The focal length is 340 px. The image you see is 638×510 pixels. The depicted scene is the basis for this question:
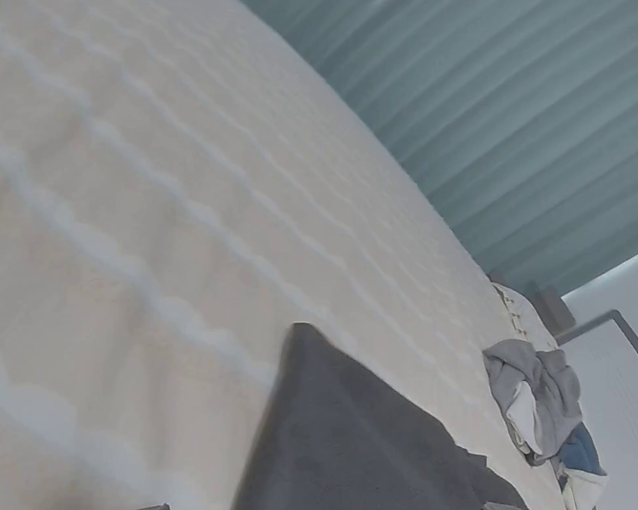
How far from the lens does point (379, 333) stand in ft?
0.958

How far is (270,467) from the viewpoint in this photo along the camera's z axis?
12.3 cm

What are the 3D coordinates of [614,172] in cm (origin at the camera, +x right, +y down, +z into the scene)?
(136.9, -48.2, 131.1)

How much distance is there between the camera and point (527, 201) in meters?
1.498

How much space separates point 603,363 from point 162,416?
1.636 metres

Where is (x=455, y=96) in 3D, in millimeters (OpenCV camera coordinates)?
(568, -703, 1391)

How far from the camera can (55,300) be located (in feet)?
0.373

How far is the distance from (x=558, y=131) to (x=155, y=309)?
1741 mm

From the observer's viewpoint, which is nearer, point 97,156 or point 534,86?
point 97,156

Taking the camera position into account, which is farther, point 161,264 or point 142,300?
point 161,264

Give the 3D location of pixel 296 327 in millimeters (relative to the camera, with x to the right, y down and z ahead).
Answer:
(-14, 44, 203)

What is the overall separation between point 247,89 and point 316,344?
377 millimetres

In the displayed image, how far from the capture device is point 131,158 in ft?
0.649

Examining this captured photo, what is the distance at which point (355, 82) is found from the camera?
145.3 centimetres

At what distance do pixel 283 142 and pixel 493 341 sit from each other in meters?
0.608

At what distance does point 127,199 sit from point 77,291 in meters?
0.069

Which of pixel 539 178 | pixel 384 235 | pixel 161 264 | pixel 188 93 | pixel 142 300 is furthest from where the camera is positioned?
pixel 539 178

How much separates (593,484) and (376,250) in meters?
0.733

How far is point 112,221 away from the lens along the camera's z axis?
0.160 metres

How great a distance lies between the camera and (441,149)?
59.05 inches

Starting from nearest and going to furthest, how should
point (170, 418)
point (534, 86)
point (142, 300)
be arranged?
1. point (170, 418)
2. point (142, 300)
3. point (534, 86)

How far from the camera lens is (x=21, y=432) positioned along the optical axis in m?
0.075
